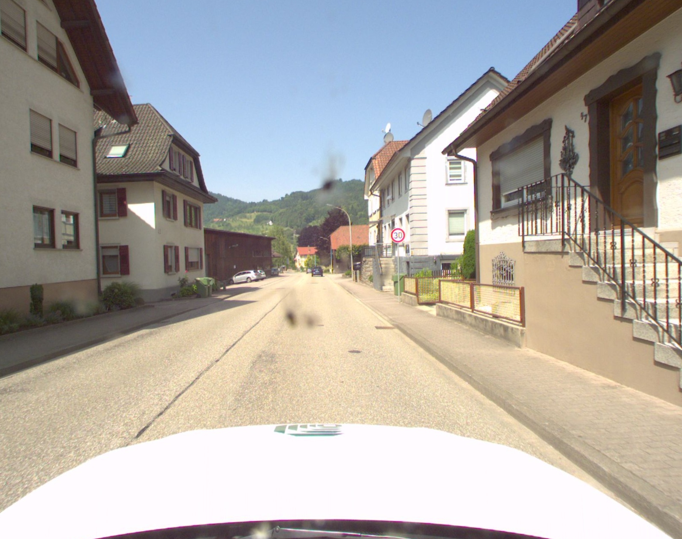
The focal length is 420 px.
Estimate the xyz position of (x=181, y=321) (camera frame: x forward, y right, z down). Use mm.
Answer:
(12617, -5053, 1596)

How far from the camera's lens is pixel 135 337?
9.68m

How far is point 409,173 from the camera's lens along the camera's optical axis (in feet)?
69.6

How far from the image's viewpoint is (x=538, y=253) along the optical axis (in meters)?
6.68

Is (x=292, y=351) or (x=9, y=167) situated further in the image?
(x=9, y=167)

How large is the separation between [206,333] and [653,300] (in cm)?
836

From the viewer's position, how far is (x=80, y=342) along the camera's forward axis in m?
8.50

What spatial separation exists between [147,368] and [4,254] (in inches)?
292

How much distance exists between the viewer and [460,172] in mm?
20904

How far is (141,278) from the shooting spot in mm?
20738

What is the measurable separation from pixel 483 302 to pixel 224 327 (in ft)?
20.5

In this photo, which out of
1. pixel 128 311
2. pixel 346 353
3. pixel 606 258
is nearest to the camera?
pixel 606 258

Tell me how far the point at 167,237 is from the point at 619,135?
2090 centimetres

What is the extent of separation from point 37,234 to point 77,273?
6.98ft

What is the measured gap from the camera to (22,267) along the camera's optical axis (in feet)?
36.0

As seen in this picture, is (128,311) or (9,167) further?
(128,311)

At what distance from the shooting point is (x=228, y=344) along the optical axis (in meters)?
8.19

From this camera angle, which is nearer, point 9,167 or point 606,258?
point 606,258

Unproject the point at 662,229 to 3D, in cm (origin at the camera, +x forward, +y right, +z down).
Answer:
(577, 408, -51)

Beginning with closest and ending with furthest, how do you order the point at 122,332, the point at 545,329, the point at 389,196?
the point at 545,329 < the point at 122,332 < the point at 389,196

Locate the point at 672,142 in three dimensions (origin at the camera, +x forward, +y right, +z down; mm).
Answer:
(5611, 4085, -1566)

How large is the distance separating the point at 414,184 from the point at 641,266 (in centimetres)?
1595

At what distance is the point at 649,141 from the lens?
19.3 feet
